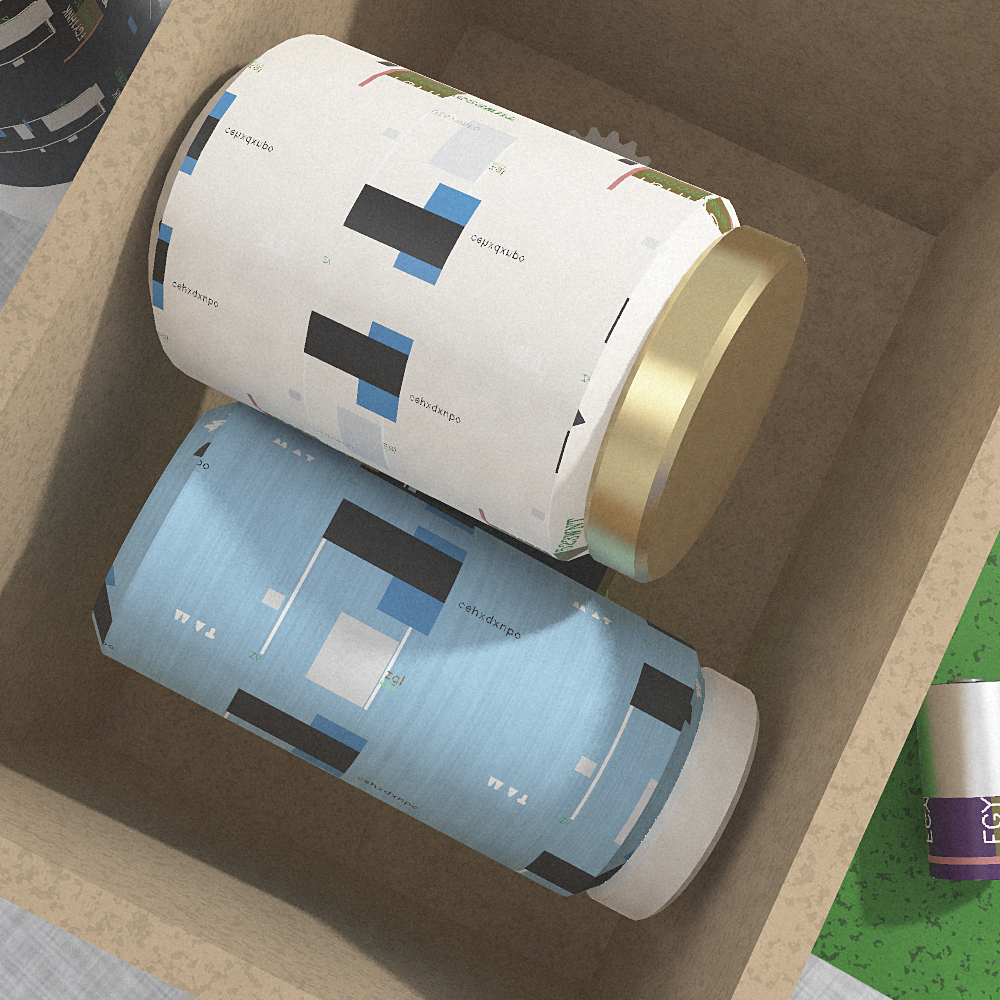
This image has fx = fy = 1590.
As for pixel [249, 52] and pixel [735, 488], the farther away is pixel [735, 488].
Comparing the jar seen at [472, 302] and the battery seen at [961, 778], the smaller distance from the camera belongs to the jar.
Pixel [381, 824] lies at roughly 520 mm from the camera.
